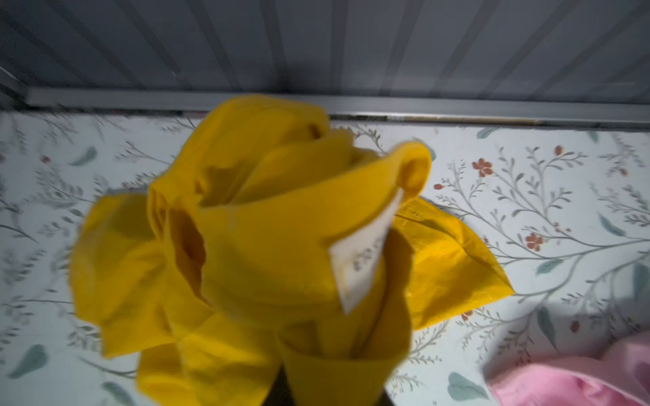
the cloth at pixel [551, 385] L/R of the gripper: right
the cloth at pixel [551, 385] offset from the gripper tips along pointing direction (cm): 3.4
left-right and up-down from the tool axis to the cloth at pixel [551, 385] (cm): 17.6 right, 10.9 down
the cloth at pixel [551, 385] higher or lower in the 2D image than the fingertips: lower
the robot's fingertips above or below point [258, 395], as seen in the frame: above
